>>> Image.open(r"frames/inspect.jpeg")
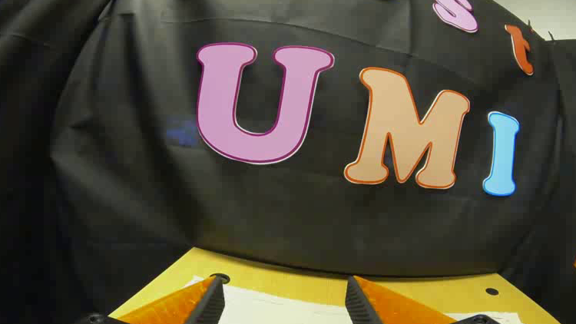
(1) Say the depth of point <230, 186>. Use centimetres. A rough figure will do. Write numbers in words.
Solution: Sixty centimetres.
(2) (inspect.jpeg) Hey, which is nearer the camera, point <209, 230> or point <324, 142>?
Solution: Point <324, 142>.
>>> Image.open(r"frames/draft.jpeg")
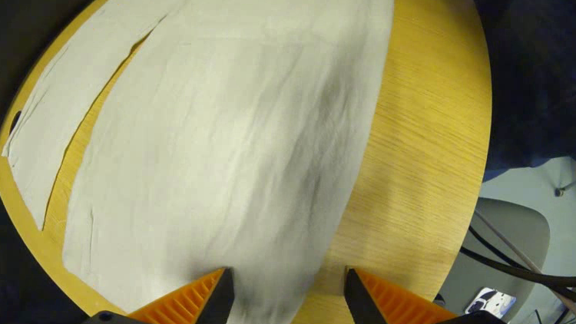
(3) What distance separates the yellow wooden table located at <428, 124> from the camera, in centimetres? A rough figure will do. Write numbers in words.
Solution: Sixteen centimetres.
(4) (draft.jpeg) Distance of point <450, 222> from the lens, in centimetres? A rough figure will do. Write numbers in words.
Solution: Fifteen centimetres.
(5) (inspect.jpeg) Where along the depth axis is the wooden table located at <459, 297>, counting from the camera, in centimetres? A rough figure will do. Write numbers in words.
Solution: Forty-two centimetres.
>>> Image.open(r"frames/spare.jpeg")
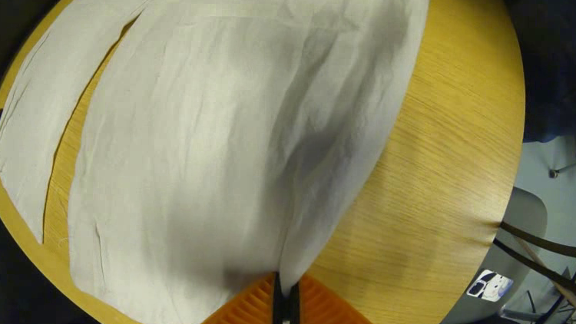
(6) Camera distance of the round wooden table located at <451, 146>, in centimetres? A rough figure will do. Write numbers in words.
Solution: Fourteen centimetres.
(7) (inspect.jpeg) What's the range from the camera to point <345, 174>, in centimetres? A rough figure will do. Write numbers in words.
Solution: Fifty-five centimetres.
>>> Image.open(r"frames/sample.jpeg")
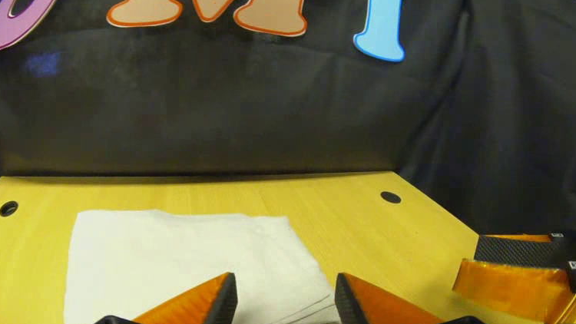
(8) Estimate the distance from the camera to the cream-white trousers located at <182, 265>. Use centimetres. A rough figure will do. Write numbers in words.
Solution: Twenty-four centimetres.
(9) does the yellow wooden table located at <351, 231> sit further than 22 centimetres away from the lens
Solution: Yes.
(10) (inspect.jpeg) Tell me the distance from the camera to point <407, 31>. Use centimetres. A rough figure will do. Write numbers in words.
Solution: Forty-eight centimetres.
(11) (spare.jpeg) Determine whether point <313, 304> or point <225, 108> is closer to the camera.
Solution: Point <313, 304>.
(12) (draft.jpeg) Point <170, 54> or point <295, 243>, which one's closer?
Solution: Point <295, 243>.
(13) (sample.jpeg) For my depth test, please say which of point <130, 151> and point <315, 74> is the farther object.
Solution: Point <315, 74>.
